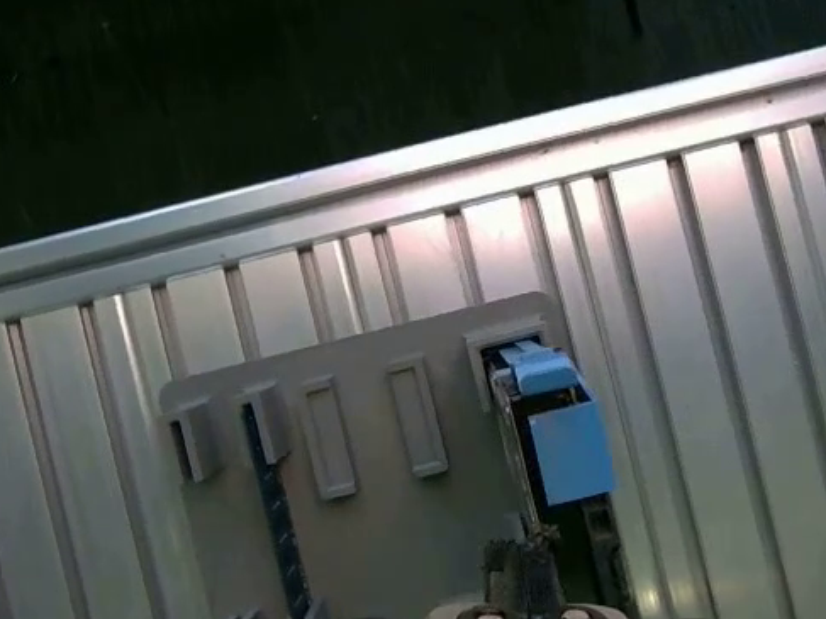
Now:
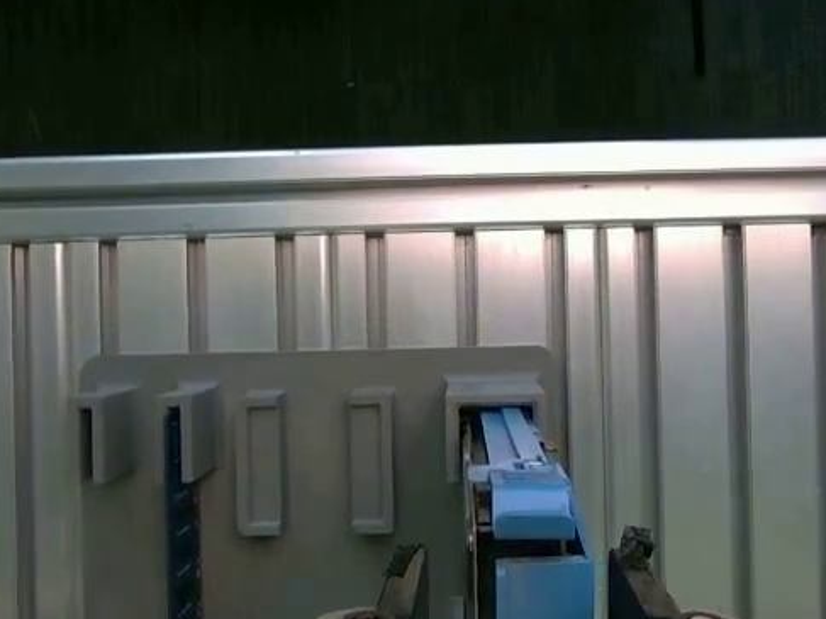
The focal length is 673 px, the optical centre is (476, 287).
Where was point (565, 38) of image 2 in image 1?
[505, 29]
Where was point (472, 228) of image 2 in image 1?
[458, 207]
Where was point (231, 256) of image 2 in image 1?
[263, 274]
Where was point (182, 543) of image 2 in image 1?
[277, 516]
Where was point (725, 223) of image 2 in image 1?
[667, 156]
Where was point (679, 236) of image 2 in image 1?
[631, 176]
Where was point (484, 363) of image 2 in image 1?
[493, 316]
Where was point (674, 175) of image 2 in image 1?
[615, 126]
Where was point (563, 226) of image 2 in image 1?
[533, 188]
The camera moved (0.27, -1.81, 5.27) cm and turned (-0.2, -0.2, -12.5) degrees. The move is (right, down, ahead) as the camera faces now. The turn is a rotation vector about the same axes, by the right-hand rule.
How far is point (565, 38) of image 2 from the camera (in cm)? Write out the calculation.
Match in image 1: (505, 29)
Lens distortion: small
With the camera's turn undone = (505, 29) rotated by (0.2, 0.2, 12.5) degrees = (563, 39)
Parallax in x = 563 - 565 = -2 px, too small to triangulate
Depth ≈ 111.2 cm
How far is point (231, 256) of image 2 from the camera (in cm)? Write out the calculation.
Match in image 1: (263, 274)
Lens distortion: small
With the camera's turn undone = (263, 274) rotated by (0.2, 0.2, 12.5) degrees = (274, 226)
Parallax in x = 274 - 231 = 43 px
Pixels from centre = 274 - 476 = -202 px
Depth = (focal length * move right - pixels from centre * move ahead) / parallax = (673 * 0.27 - (-202) * 5.27) / 43 = (181.71 - (-1064.54)) / 43 = 1246.25 / 43 = 29.0 cm
